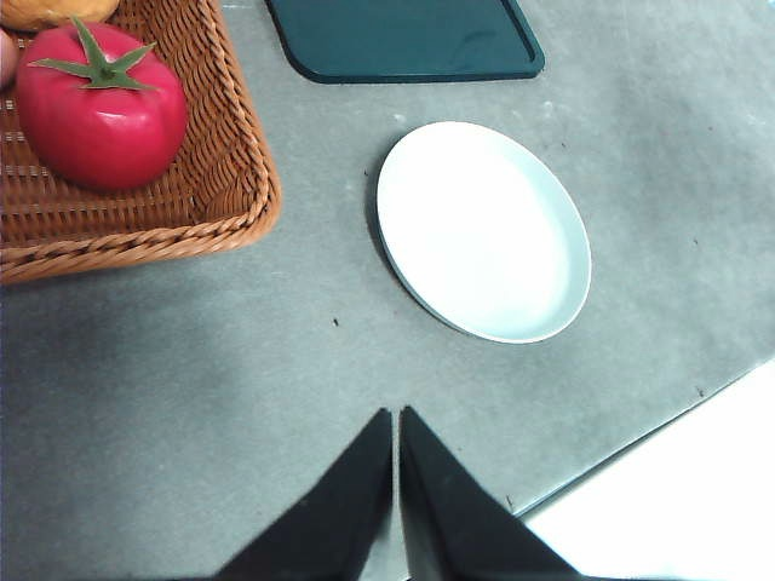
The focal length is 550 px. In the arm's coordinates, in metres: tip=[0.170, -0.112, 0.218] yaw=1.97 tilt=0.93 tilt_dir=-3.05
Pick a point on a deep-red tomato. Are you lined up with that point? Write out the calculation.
Deep-red tomato: at (102, 104)
Where the gripper would land if lowered vertically: (255, 526)
Error right in the image ≈ -0.104 m
Error up in the image ≈ 0.167 m
Image right, in the arm's axes = (cos(yaw), sin(yaw)) = (cos(1.97), sin(1.97)) = (-0.389, 0.921)
Image up, in the arm's axes = (-sin(yaw), cos(yaw)) = (-0.921, -0.389)
Move = error right × image right + error up × image up = -0.104 × (-0.389, 0.921) + 0.167 × (-0.921, -0.389) = (-0.113, -0.161) m
Target = tip + move = (0.170, -0.112) + (-0.113, -0.161) = (0.057, -0.273) m
Distance to move = √((-0.113)² + (-0.161)²) = 0.197 m
Lined up (within 0.02 m)? 0.197 ≥ 0.02, so no
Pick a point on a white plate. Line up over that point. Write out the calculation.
White plate: at (484, 229)
Where the gripper would land if lowered vertically: (255, 526)
Error right in the image ≈ 0.151 m
Error up in the image ≈ 0.219 m
Image right, in the arm's axes = (cos(yaw), sin(yaw)) = (cos(1.97), sin(1.97)) = (-0.389, 0.921)
Image up, in the arm's axes = (-sin(yaw), cos(yaw)) = (-0.921, -0.389)
Move = error right × image right + error up × image up = 0.151 × (-0.389, 0.921) + 0.219 × (-0.921, -0.389) = (-0.260, 0.054) m
Target = tip + move = (0.170, -0.112) + (-0.260, 0.054) = (-0.090, -0.058) m
Distance to move = √((-0.260)² + 0.054²) = 0.266 m
Lined up to begin with (within 0.02 m)? 0.266 ≥ 0.02, so no
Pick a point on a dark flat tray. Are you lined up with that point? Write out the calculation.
Dark flat tray: at (406, 39)
Where the gripper would land if lowered vertically: (255, 526)
Error right in the image ≈ 0.080 m
Error up in the image ≈ 0.391 m
Image right, in the arm's axes = (cos(yaw), sin(yaw)) = (cos(1.97), sin(1.97)) = (-0.389, 0.921)
Image up, in the arm's axes = (-sin(yaw), cos(yaw)) = (-0.921, -0.389)
Move = error right × image right + error up × image up = 0.080 × (-0.389, 0.921) + 0.391 × (-0.921, -0.389) = (-0.391, -0.078) m
Target = tip + move = (0.170, -0.112) + (-0.391, -0.078) = (-0.221, -0.190) m
Distance to move = √((-0.391)² + (-0.078)²) = 0.399 m
Lined up (within 0.02 m)? 0.399 ≥ 0.02, so no
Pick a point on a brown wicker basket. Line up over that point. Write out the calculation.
Brown wicker basket: at (231, 180)
Where the gripper would land if lowered vertically: (255, 526)
Error right in the image ≈ -0.042 m
Error up in the image ≈ 0.172 m
Image right, in the arm's axes = (cos(yaw), sin(yaw)) = (cos(1.97), sin(1.97)) = (-0.389, 0.921)
Image up, in the arm's axes = (-sin(yaw), cos(yaw)) = (-0.921, -0.389)
Move = error right × image right + error up × image up = -0.042 × (-0.389, 0.921) + 0.172 × (-0.921, -0.389) = (-0.142, -0.106) m
Target = tip + move = (0.170, -0.112) + (-0.142, -0.106) = (0.028, -0.218) m
Distance to move = √((-0.142)² + (-0.106)²) = 0.177 m
Lined up to begin with (within 0.02 m)? 0.177 ≥ 0.02, so no
